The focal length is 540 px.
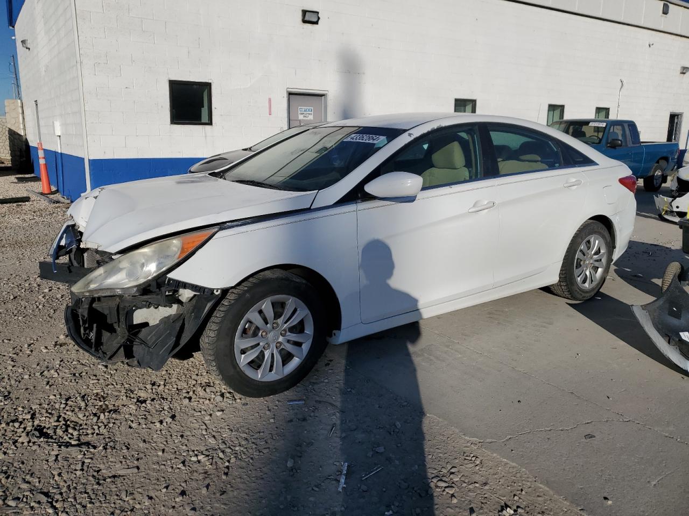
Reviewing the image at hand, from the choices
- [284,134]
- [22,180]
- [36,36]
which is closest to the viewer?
[284,134]

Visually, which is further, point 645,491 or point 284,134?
point 284,134

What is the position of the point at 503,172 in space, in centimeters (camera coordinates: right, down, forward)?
(126, -68, 430)

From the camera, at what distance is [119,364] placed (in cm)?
384

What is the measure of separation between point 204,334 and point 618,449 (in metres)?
2.34

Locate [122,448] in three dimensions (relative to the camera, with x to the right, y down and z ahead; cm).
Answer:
(-118, 101, 289)

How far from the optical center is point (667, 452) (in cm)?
287

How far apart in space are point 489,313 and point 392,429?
215cm

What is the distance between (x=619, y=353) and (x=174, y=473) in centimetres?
325

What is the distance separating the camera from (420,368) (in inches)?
150

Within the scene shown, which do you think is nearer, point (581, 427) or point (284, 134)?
point (581, 427)

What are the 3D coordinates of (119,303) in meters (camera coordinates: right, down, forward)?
(-1.26, 0.26, 3.04)

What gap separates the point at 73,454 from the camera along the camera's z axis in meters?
2.82

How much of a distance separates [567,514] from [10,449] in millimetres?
2788

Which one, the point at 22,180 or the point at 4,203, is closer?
the point at 4,203

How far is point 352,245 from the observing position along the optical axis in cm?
348

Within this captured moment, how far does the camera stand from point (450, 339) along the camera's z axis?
4312mm

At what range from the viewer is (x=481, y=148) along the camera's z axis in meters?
4.24

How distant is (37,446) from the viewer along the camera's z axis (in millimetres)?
2889

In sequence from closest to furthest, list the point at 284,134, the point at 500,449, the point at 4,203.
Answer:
1. the point at 500,449
2. the point at 284,134
3. the point at 4,203

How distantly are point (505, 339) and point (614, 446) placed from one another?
1457 millimetres

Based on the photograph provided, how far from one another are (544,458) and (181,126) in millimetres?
9355

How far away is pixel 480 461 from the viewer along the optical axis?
2.79 meters
